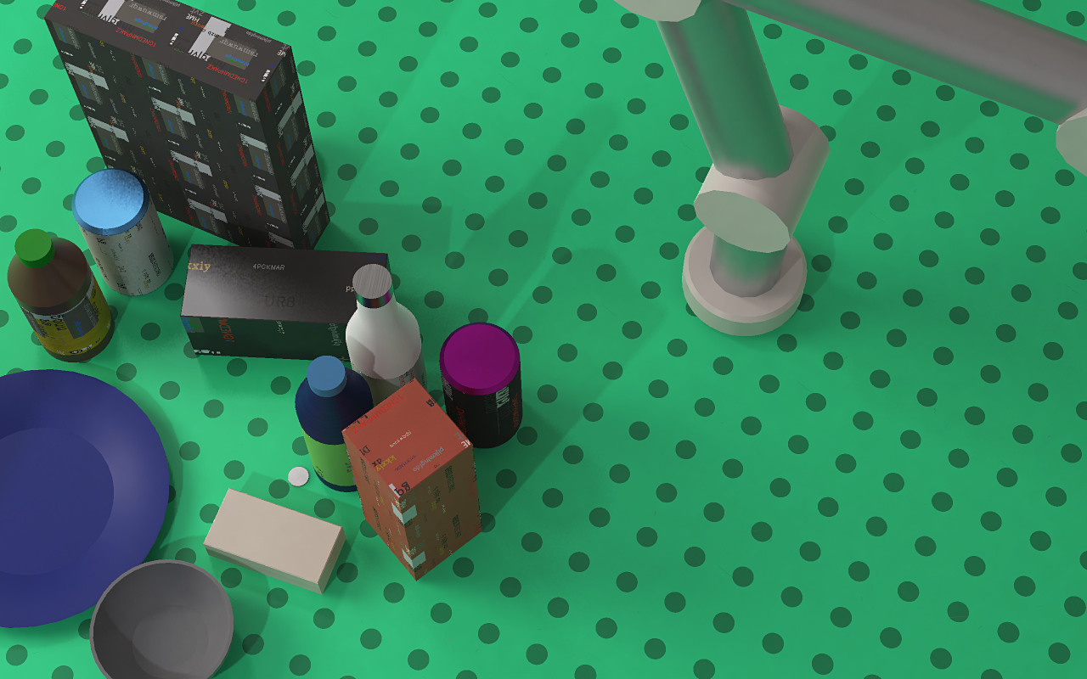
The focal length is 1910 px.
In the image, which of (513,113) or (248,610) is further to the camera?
(513,113)

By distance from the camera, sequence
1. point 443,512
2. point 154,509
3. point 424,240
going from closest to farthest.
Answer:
point 443,512 < point 154,509 < point 424,240

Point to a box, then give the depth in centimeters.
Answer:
(197, 116), 153.8 centimeters

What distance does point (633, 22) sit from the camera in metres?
1.839

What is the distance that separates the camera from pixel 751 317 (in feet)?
5.455

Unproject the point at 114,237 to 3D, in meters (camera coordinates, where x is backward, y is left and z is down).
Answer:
(-1.612, 0.363, -0.087)

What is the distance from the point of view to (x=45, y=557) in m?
1.605

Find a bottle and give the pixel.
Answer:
[383, 336]

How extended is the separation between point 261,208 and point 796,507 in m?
0.525

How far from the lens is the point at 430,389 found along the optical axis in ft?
5.490

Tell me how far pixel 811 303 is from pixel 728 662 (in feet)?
1.119

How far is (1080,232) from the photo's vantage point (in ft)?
5.694

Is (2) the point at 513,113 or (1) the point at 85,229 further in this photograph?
(2) the point at 513,113

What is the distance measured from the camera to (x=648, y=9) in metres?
1.332

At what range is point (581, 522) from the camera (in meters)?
1.619

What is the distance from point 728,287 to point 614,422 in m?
0.154

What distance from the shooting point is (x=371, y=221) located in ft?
5.730

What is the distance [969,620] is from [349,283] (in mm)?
592

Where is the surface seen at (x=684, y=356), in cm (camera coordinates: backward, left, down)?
(-168.5, -12.5, 1.5)
